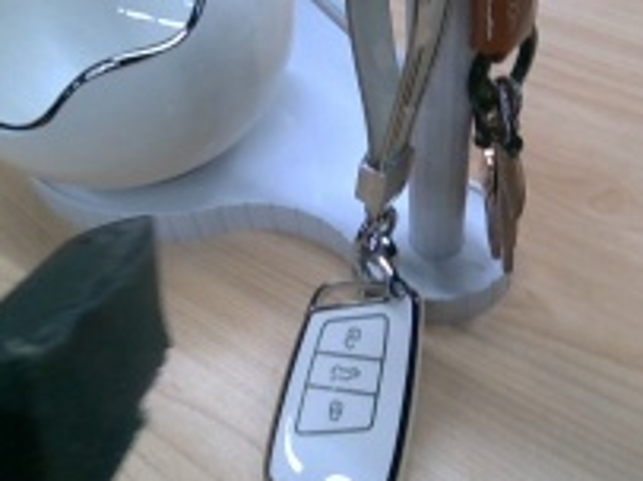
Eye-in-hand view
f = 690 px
the surface at <175, 245> z distance from camera:
27.9 centimeters
the surface at <400, 314> range from camera:
20.9 centimeters
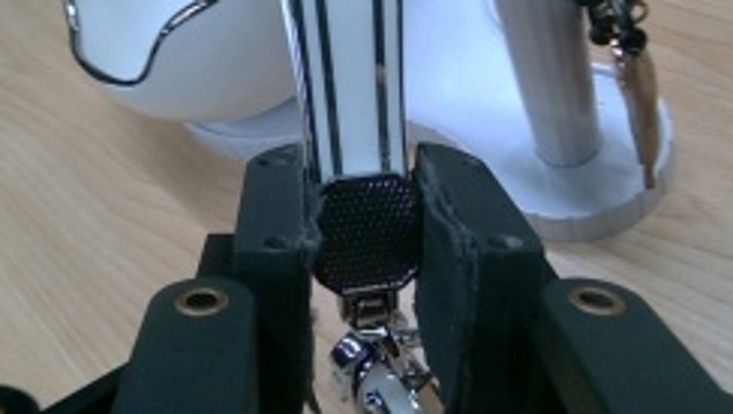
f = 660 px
the surface at <244, 391> z distance from camera:
5.8 centimeters
the surface at <100, 313> range from camera:
26.3 centimeters
